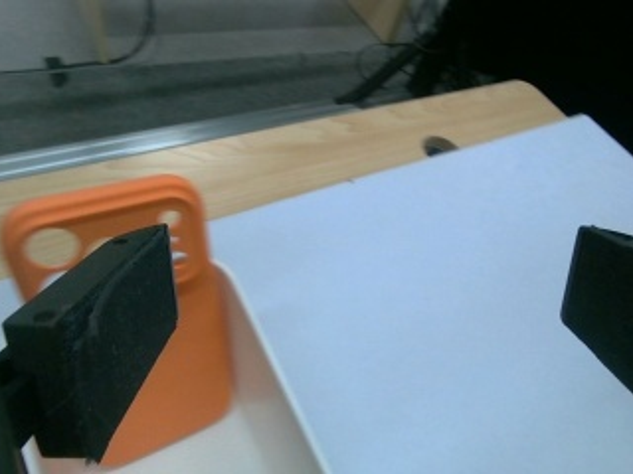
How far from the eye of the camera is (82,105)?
1.296 m

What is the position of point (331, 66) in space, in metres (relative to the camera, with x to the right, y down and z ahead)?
(0.060, -0.682, 1.708)

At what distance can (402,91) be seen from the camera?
66.60 inches

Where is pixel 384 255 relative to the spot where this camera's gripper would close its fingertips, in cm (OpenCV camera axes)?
(4.6, 1.4, 25.2)

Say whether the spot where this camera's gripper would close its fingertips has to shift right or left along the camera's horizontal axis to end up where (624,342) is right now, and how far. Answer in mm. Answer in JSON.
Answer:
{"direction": "right", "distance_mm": 46}

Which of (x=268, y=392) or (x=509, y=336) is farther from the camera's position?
(x=509, y=336)

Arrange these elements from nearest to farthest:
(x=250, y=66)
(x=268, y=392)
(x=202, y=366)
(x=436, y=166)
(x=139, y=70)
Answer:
(x=268, y=392)
(x=202, y=366)
(x=436, y=166)
(x=139, y=70)
(x=250, y=66)

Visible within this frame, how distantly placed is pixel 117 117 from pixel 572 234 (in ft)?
4.184

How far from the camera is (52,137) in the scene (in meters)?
1.206

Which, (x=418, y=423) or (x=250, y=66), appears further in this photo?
(x=250, y=66)

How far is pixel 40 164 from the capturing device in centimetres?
111.4

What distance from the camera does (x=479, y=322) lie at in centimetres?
34.6

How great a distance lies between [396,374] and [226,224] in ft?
0.570

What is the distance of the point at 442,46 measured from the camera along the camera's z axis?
1.478m

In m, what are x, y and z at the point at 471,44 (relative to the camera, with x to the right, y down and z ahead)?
(0.535, -0.664, 1.461)

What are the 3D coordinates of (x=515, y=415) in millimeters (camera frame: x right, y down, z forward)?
(145, 130, 307)

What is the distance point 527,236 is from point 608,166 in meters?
0.202

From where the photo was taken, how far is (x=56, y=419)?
64 millimetres

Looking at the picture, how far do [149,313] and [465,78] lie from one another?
5.450ft

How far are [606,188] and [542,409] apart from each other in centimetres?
30.7

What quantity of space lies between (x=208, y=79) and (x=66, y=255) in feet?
4.314

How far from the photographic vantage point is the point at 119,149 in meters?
1.196

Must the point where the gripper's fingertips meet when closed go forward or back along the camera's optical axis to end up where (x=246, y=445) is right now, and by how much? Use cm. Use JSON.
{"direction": "forward", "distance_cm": 14.3}

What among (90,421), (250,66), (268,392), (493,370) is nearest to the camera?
(90,421)

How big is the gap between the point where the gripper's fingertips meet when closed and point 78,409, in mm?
71

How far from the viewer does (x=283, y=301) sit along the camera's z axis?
1.045 ft

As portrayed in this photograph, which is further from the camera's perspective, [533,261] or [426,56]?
[426,56]
